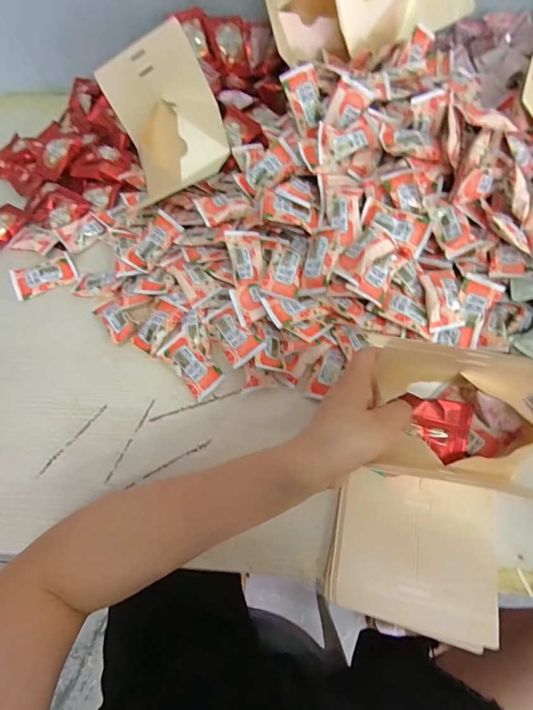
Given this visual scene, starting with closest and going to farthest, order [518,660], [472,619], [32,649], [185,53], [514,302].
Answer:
[32,649] < [472,619] < [514,302] < [185,53] < [518,660]

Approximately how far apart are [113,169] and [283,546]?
51.7 centimetres

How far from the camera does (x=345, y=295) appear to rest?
0.389 metres

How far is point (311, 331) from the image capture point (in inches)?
15.04

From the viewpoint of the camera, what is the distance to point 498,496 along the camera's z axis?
336 mm

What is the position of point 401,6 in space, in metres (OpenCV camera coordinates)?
(0.158, -0.409, 0.440)

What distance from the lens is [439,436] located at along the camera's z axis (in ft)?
1.029

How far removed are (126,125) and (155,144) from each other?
0.140 ft

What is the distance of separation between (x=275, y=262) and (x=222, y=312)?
0.253 ft

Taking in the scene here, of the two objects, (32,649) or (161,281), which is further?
(161,281)

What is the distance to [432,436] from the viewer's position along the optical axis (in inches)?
12.31

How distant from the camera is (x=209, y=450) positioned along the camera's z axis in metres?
0.373

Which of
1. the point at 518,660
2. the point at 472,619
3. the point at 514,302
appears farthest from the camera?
the point at 518,660

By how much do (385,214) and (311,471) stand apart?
28.4 cm

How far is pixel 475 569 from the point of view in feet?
1.015

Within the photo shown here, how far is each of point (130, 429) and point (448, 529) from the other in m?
0.313

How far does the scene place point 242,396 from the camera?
0.387m

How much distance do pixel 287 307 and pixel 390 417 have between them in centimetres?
16.2

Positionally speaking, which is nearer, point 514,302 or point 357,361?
point 357,361

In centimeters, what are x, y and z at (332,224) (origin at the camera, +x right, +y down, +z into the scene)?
(6.9, -13.6, 39.1)

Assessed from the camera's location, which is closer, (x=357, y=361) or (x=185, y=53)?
(x=357, y=361)

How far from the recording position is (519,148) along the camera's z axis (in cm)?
40.9

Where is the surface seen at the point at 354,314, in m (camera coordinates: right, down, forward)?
(0.094, -0.043, 0.398)
